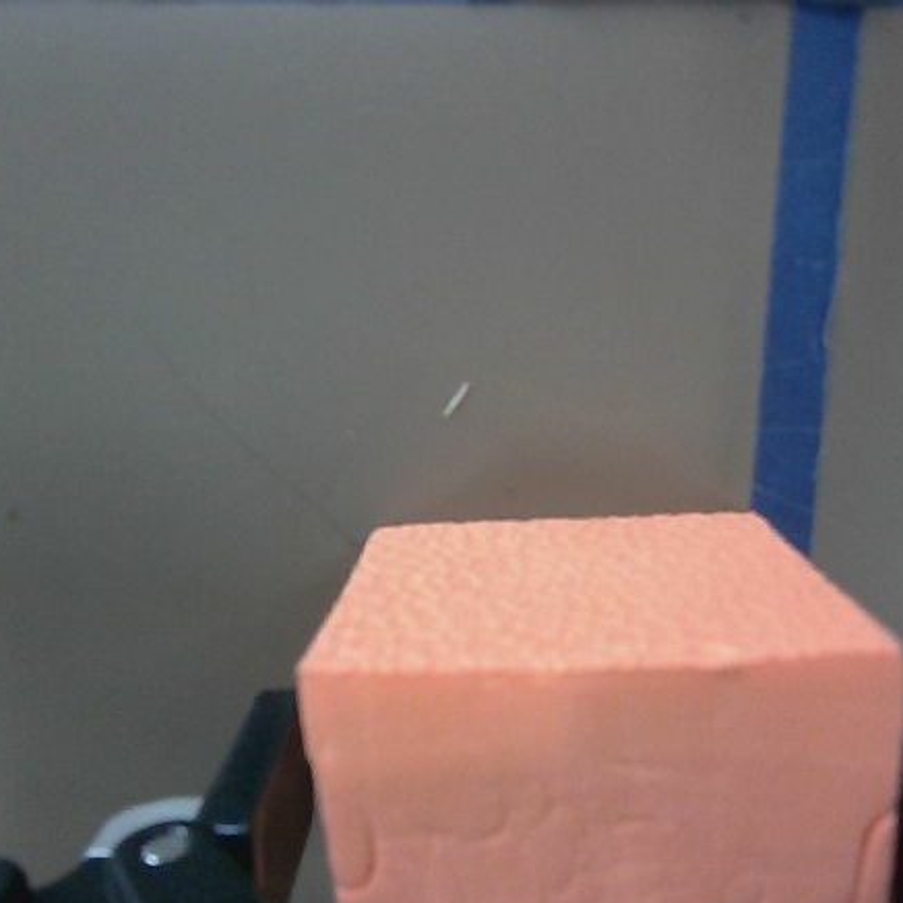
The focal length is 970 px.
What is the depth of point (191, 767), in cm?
15.9
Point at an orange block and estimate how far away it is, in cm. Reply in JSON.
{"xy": [604, 742], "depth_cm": 9.3}
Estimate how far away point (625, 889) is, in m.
0.097
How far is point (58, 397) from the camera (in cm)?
14.7
